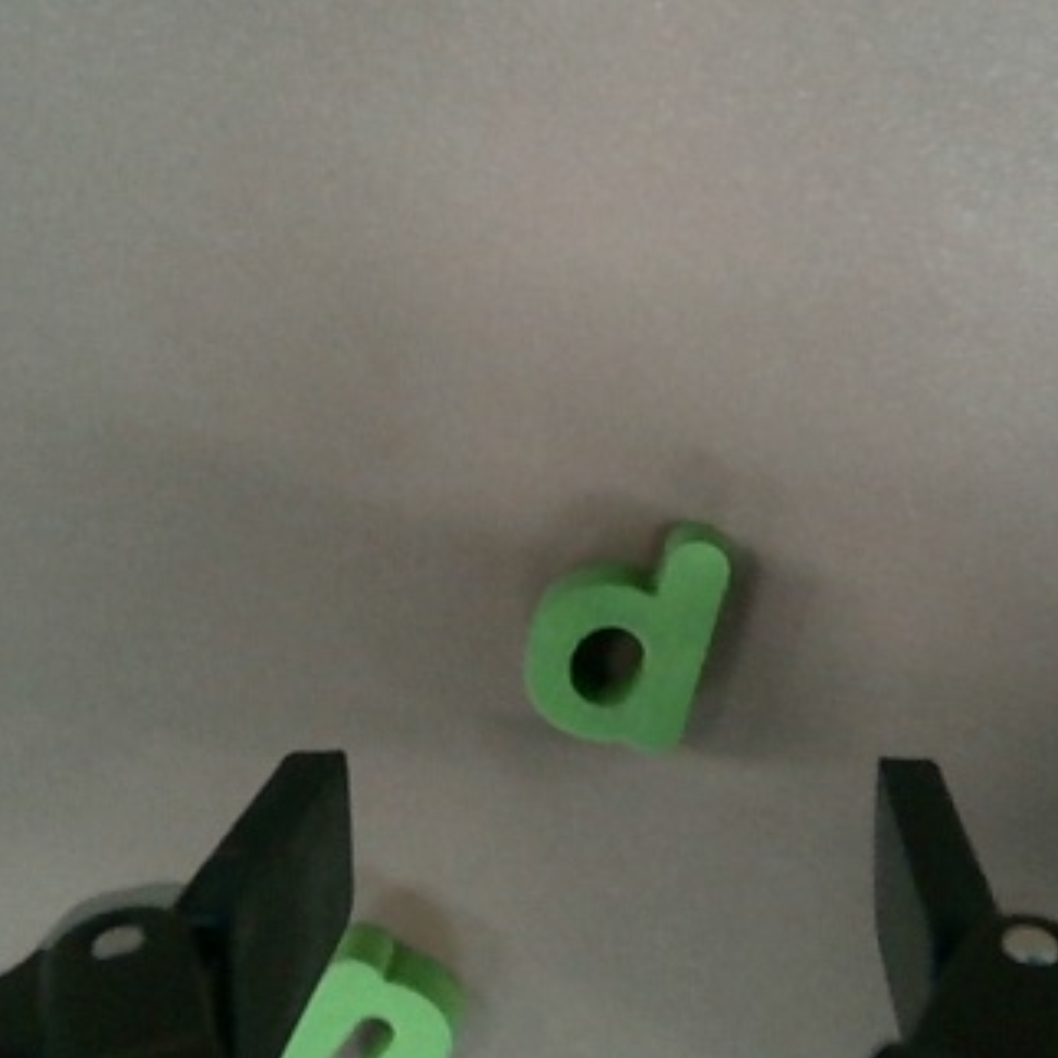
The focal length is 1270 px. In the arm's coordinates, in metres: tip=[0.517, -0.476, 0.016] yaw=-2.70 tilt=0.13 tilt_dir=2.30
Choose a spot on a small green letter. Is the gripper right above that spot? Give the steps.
Small green letter: pixel (617, 650)
Where the gripper would land: (612, 773)
Error right in the picture ≈ 0.000 m
Error up in the picture ≈ 0.020 m
Picture right, in the arm's axes = (cos(yaw), sin(yaw)) = (cos(-2.70), sin(-2.70)) = (-0.904, -0.427)
Picture up, in the arm's axes = (-sin(yaw), cos(yaw)) = (0.427, -0.904)
Move = error right · picture right + error up · picture up = 0.000 · (-0.904, -0.427) + 0.020 · (0.427, -0.904) = (0.009, -0.018) m
Target = tip + move = (0.517, -0.476) + (0.009, -0.018) = (0.526, -0.494) m
Distance to move = √(0.009² + (-0.018)²) = 0.02012 m
Lined up (within 0.02 m)? 0.02012 ≥ 0.02, so no
